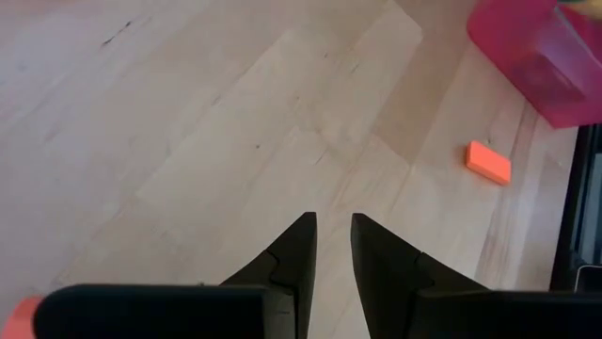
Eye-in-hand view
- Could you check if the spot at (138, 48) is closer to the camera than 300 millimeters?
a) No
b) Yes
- b
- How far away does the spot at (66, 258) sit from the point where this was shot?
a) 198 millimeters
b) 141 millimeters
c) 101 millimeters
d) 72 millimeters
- b
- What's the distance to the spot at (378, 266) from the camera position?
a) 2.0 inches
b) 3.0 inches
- b
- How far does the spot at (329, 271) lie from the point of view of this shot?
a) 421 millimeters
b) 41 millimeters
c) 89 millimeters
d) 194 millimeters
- d
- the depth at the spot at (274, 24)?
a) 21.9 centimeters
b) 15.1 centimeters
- a
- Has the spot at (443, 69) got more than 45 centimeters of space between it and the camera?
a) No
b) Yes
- a
